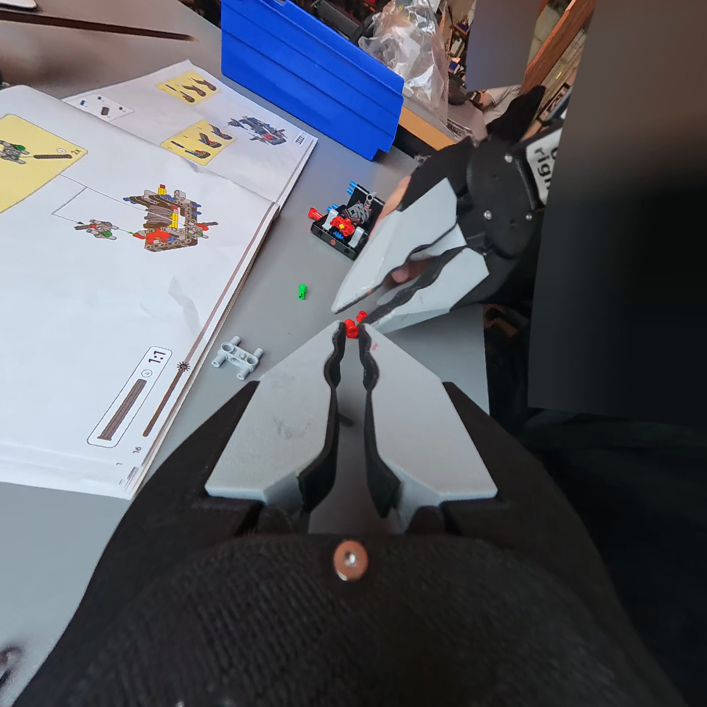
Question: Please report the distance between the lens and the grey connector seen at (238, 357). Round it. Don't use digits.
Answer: Eighteen centimetres

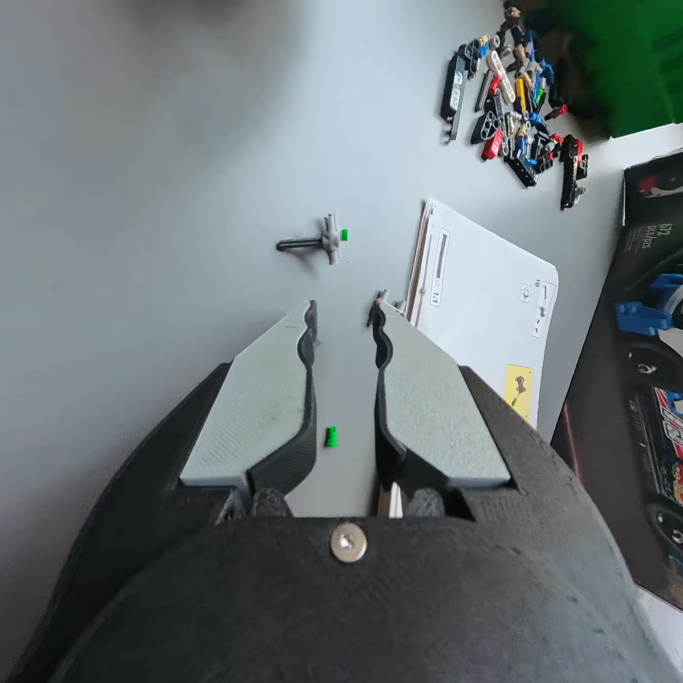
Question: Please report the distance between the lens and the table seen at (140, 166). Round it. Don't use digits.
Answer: Thirteen centimetres

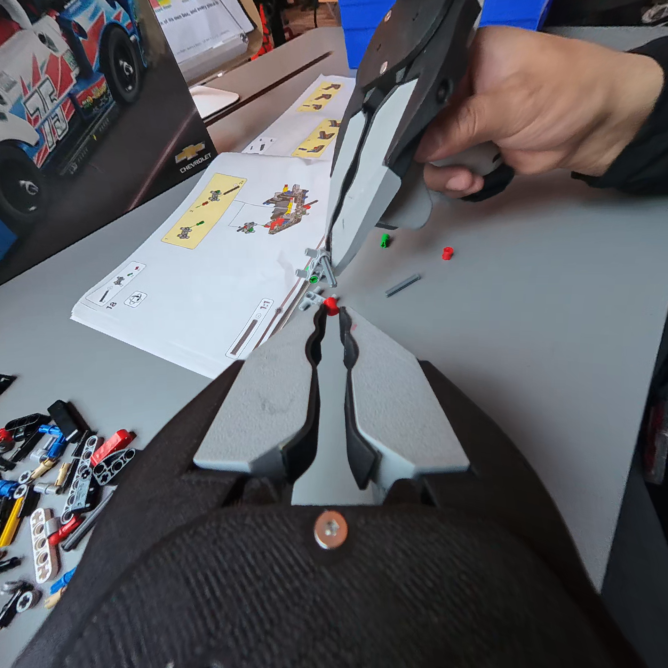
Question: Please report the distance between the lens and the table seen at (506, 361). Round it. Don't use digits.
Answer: Eighteen centimetres

